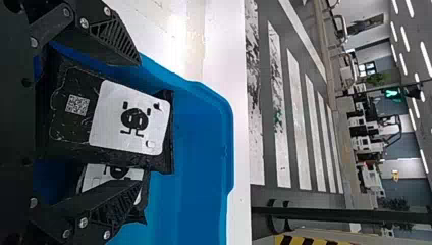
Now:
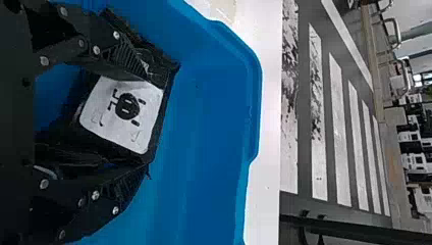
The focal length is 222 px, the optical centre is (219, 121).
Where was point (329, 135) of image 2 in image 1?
[290, 127]
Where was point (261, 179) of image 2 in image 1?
[235, 194]
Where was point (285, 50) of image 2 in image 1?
[247, 49]
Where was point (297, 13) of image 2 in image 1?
[256, 12]
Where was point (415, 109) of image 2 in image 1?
[361, 97]
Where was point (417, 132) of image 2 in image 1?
[363, 117]
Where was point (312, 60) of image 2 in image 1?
[272, 57]
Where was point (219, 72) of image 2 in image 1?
[198, 117]
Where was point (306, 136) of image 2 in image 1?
[269, 130]
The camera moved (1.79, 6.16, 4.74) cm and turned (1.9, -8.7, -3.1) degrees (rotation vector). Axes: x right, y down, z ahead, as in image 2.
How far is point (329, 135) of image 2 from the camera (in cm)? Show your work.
Same point in image 1: (290, 127)
Lens distortion: small
Corrected for the turn = (290, 127) rotated by (-1.9, 8.7, 3.1) degrees = (329, 140)
Shift in y = 140 - 135 = 5 px, too small to triangulate
Estimated depth ~ 284.5 cm
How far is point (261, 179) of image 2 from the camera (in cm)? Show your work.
Same point in image 1: (235, 194)
Lens distortion: small
Corrected for the turn = (235, 194) rotated by (-1.9, 8.7, 3.1) degrees = (266, 206)
Shift in y = 206 - 179 = 27 px
Pixels from centre = 206 - 121 = 85 px
Depth = (focal length * move down - pixels from centre * move ahead) / shift = (222 * 6.16 - 85 * 4.74) / 27 = (1367.52 - 402.9) / 27 = 964.62 / 27 = 35.7 cm
